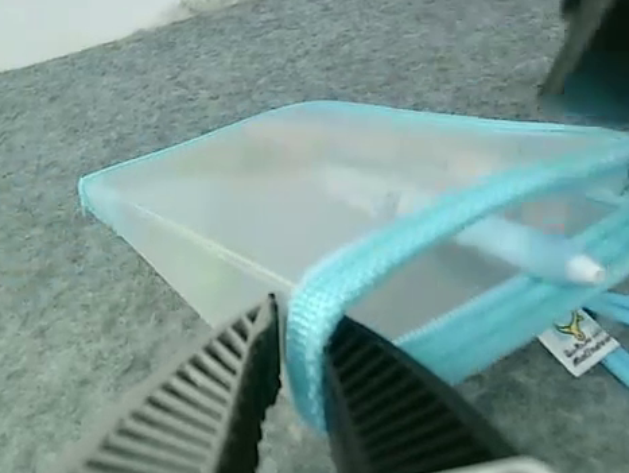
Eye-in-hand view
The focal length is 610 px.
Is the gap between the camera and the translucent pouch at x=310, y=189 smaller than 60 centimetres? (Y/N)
Y
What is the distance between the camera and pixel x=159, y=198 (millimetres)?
276
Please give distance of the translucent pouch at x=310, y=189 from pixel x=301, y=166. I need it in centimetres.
1.8
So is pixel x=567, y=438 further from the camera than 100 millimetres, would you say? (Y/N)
Y
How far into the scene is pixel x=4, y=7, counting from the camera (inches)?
15.1
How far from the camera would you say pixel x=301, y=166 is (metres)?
0.276
